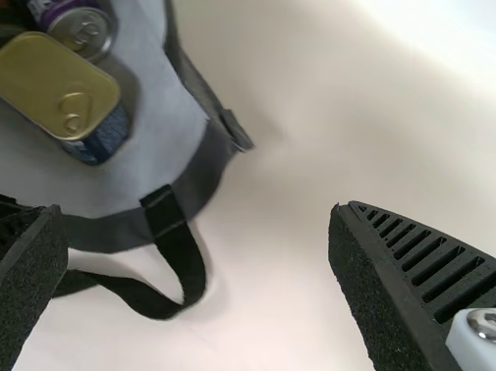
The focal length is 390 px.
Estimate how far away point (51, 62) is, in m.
0.269
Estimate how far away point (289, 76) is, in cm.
31.4
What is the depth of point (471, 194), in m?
0.272
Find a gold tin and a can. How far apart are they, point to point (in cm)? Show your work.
Gold tin: at (58, 89), depth ≈ 26.1 cm
Can: at (64, 8), depth ≈ 27.8 cm
Offset in the image plane ≈ 6.4 cm
Depth offset = 27.8 − 26.1 = 1.7 cm
Total distance = √(offset in the image plane² + depth offset²) = √(6.4² + 1.7²) = 6.6 cm
